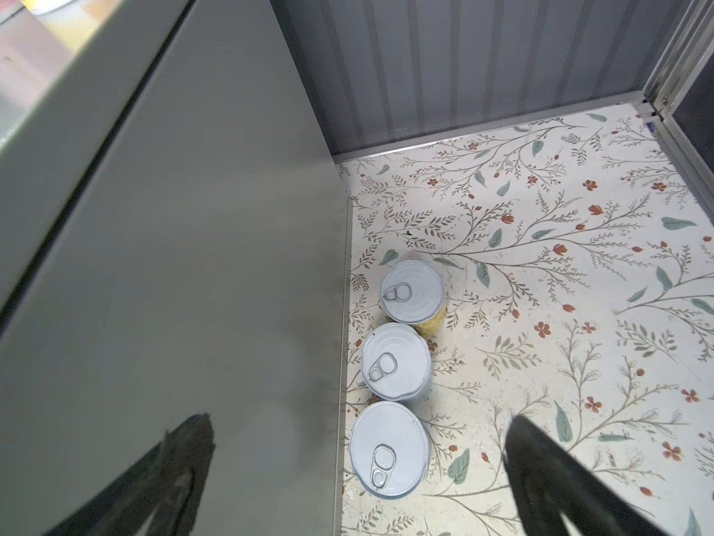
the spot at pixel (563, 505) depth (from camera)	2.7 inches
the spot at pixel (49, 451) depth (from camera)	3.6 inches
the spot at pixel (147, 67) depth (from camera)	5.3 inches
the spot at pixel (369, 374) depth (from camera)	12.5 inches
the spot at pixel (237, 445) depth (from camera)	6.9 inches
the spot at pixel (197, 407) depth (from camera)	5.8 inches
